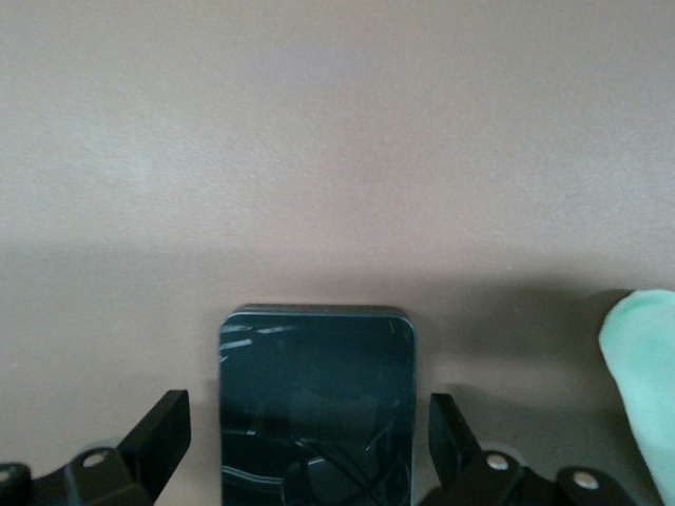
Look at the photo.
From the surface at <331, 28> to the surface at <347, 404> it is 14.1 cm.
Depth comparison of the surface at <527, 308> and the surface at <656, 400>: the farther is the surface at <527, 308>.
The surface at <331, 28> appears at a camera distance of 15.5 cm.
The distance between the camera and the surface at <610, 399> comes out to 15.8 cm.
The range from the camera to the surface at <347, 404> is 14.9 cm.
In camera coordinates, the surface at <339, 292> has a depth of 16.1 cm.
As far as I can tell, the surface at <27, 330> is 16.6 cm from the camera.
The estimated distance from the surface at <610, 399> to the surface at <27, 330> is 23.6 cm.
